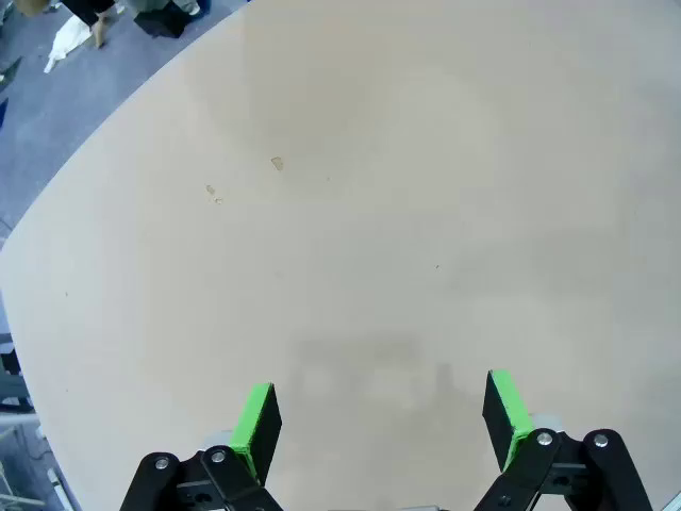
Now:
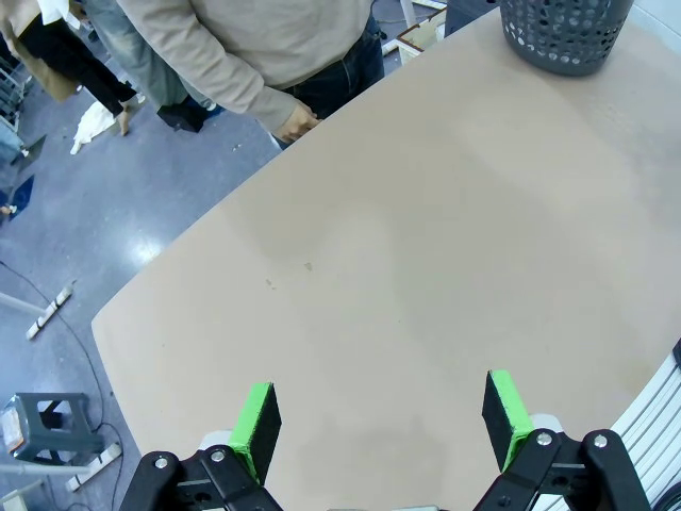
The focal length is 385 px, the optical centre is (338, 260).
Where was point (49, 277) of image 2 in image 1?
[17, 205]
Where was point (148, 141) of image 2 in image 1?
[124, 51]
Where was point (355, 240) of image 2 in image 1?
[363, 120]
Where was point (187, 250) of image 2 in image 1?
[105, 148]
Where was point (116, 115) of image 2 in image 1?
[91, 26]
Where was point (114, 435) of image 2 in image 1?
hidden
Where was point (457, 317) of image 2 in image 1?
[540, 268]
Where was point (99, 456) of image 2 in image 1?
hidden
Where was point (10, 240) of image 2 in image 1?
out of view
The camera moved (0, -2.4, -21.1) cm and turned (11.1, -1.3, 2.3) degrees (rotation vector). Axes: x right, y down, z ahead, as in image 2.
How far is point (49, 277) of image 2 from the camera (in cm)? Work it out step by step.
In image 1: (17, 205)
Lens distortion: too large to triangulate
Depth by eye ≈ 185.8 cm
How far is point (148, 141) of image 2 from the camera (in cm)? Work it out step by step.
In image 1: (124, 51)
Lens distortion: too large to triangulate
Depth by eye ≈ 199.7 cm
